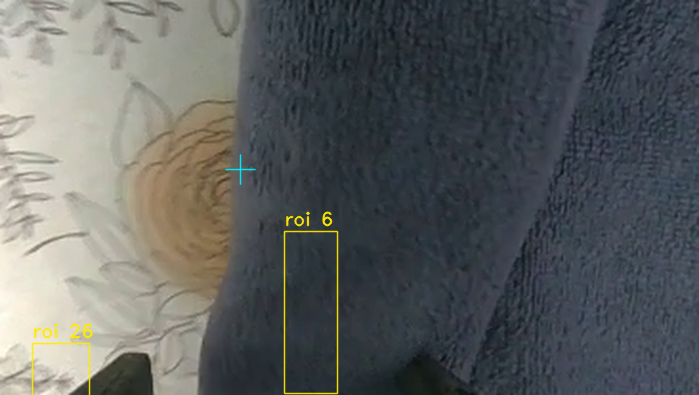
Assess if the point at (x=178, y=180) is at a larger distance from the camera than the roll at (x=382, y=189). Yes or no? yes
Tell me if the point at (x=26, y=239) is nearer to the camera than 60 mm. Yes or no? no
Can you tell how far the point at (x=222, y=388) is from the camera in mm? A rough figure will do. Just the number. 146
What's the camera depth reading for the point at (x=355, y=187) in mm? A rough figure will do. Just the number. 133
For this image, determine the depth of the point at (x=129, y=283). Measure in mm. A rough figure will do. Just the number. 161
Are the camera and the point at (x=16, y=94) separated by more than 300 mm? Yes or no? no
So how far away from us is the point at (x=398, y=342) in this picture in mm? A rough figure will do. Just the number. 142
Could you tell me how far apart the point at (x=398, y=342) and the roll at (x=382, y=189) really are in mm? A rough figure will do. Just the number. 27
